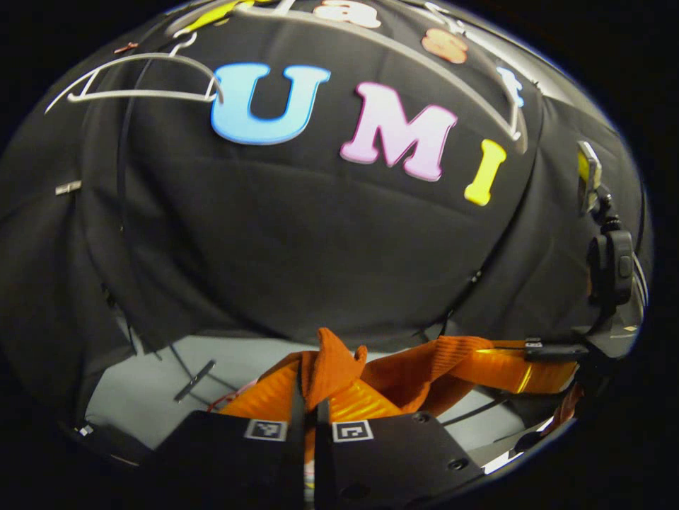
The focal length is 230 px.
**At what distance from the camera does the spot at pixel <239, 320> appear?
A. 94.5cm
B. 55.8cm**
A. 94.5cm

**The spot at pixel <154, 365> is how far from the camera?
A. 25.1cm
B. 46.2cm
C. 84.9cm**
C. 84.9cm

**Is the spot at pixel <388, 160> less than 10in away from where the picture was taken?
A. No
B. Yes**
A. No

